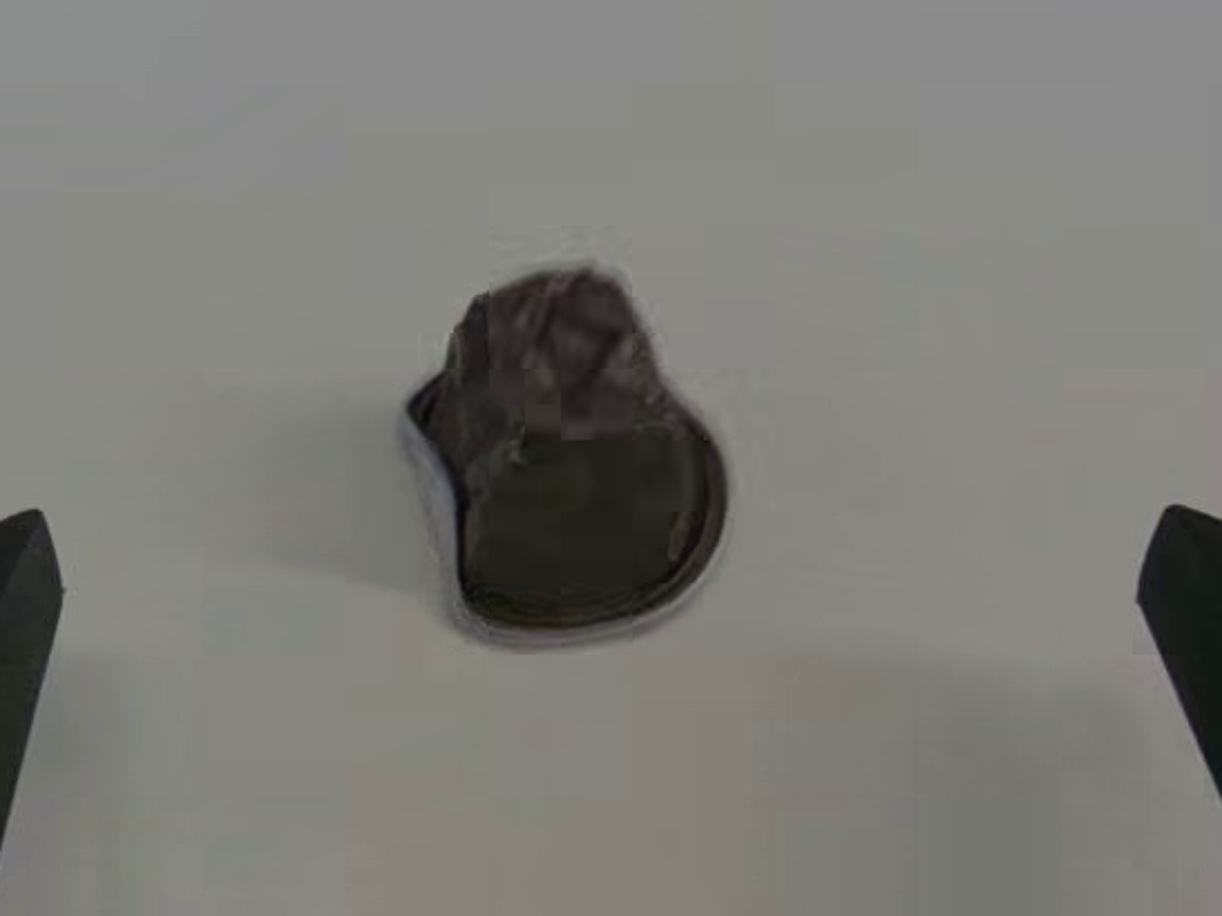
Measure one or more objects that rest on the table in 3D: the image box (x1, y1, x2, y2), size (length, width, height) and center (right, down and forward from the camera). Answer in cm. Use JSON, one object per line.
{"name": "crumpled dark brown object", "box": [411, 266, 726, 630], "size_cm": [3.0, 2.5, 3.0], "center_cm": [-0.2, 0.1, 14.6]}

